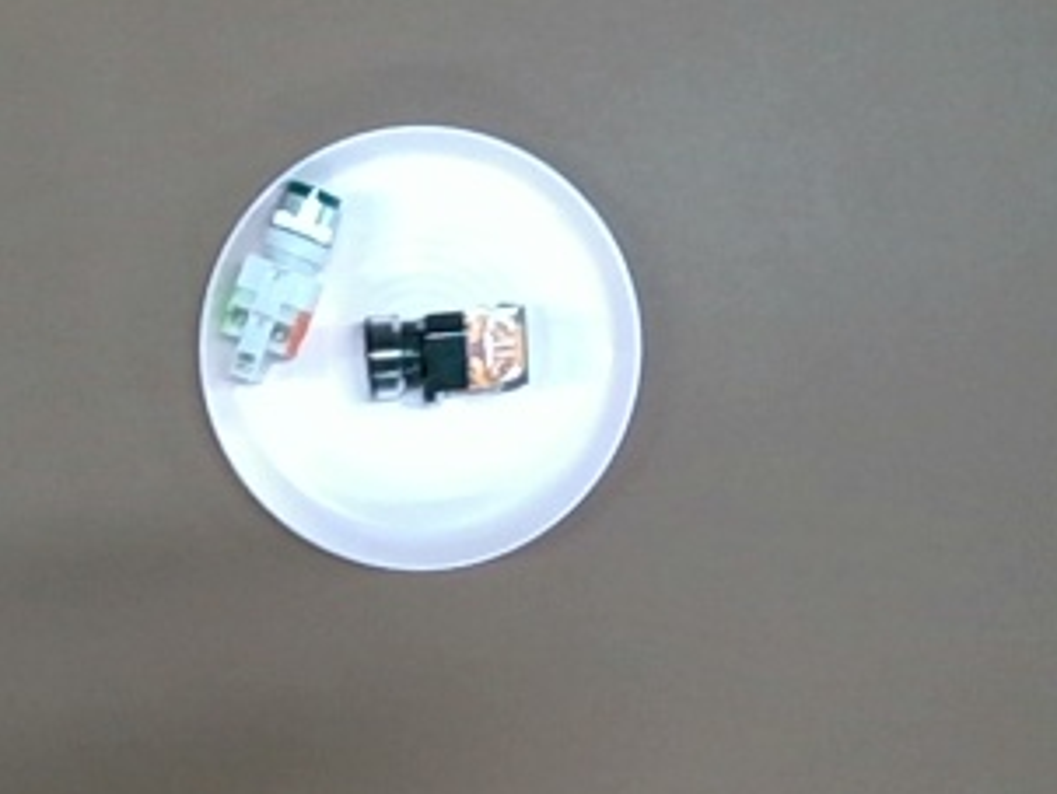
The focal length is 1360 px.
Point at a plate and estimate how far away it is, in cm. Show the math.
Location: (453, 218)
Endpoints: (420, 127), (420, 568)
Size in the image = 568 − 127 = 441 px
Actual size ≈ 18.4 cm
Distance from the camera = focal length × actual size ÷ size in the image = 1360 × 18.4 ÷ 441 = 56.7 cm
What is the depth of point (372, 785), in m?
0.612
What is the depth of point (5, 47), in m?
0.570
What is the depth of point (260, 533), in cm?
59.8
